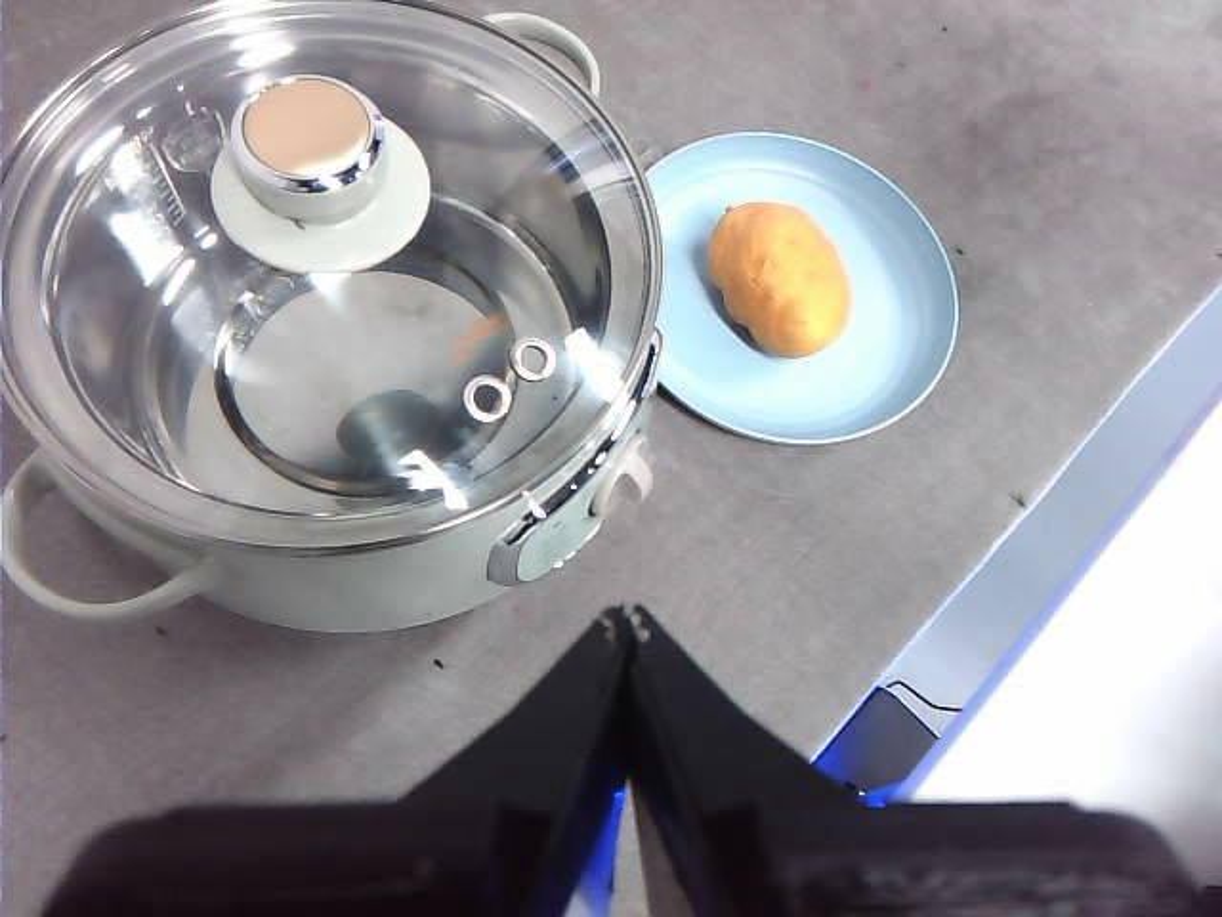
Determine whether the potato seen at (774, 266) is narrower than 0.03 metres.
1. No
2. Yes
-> 1.
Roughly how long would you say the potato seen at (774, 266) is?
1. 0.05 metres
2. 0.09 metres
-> 2.
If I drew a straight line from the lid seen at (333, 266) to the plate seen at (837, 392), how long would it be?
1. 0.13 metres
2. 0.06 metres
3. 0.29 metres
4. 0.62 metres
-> 3.
